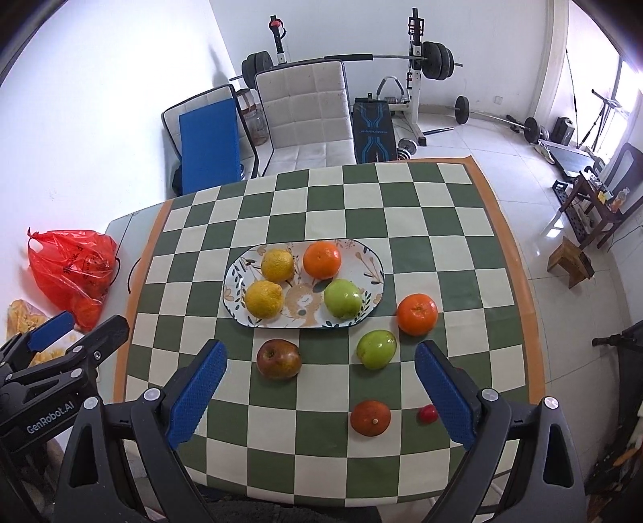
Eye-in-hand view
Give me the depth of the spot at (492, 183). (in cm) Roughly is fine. 136cm.
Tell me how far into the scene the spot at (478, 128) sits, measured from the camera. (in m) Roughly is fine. Close to 1.68m.
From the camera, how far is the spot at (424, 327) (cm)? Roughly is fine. 32cm.
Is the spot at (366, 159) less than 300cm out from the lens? Yes
